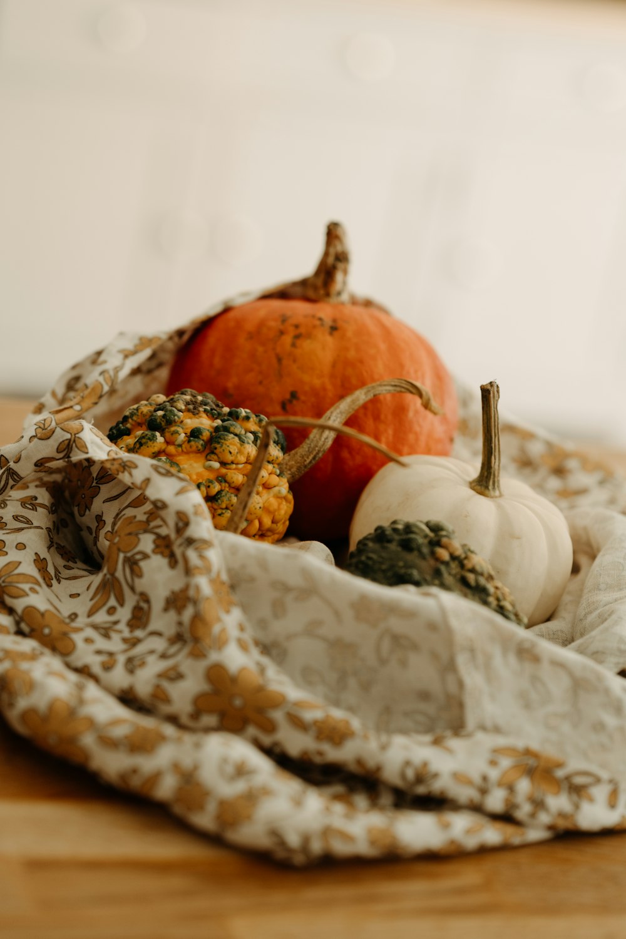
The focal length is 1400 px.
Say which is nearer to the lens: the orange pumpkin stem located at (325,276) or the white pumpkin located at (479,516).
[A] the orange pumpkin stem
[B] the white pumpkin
B
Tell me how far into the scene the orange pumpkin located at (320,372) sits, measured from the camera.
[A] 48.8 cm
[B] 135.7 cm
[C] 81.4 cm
C
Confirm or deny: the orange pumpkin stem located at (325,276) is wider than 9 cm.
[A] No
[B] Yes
A
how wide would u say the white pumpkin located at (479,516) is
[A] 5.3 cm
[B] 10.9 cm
B
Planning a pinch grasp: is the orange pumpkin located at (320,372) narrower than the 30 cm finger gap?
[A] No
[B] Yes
B
